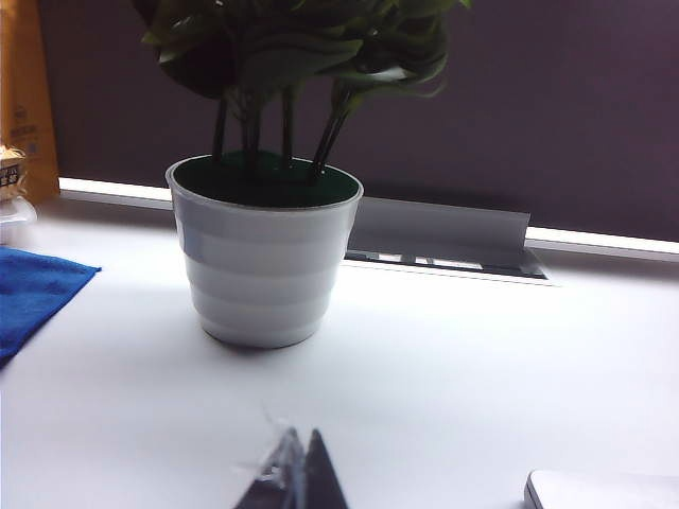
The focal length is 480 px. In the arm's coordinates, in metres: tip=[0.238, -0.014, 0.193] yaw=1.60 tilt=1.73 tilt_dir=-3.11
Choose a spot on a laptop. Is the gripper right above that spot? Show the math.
Laptop: pixel (605, 489)
Spot straight below the gripper: below the image
Gap right in the image ≈ 0.174 m
Gap up in the image ≈ 0.147 m
Image right, in the arm's axes = (cos(yaw), sin(yaw)) = (cos(1.60), sin(1.60)) = (-0.029, 1.000)
Image up, in the arm's axes = (-sin(yaw), cos(yaw)) = (-1.000, -0.029)
Move = gap right * image right + gap up * image up = 0.174 * (-0.029, 1.000) + 0.147 * (-1.000, -0.029) = (-0.152, 0.170) m
Target = tip + move = (0.238, -0.014) + (-0.152, 0.170) = (0.086, 0.156) m
Length of the move = sqrt((-0.152)^2 + 0.170^2) = 0.228 m
Lined up (within 0.02 m)? 0.228 >= 0.02, so no
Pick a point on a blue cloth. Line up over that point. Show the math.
Blue cloth: pixel (37, 292)
Spot straight below the gripper: below the image
Gap right in the image ≈ -0.268 m
Gap up in the image ≈ 0.331 m
Image right, in the arm's axes = (cos(yaw), sin(yaw)) = (cos(1.60), sin(1.60)) = (-0.029, 1.000)
Image up, in the arm's axes = (-sin(yaw), cos(yaw)) = (-1.000, -0.029)
Move = gap right * image right + gap up * image up = -0.268 * (-0.029, 1.000) + 0.331 * (-1.000, -0.029) = (-0.323, -0.278) m
Target = tip + move = (0.238, -0.014) + (-0.323, -0.278) = (-0.085, -0.292) m
Length of the move = sqrt((-0.323)^2 + (-0.278)^2) = 0.426 m
Already lined up (within 0.02 m)? 0.426 >= 0.02, so no
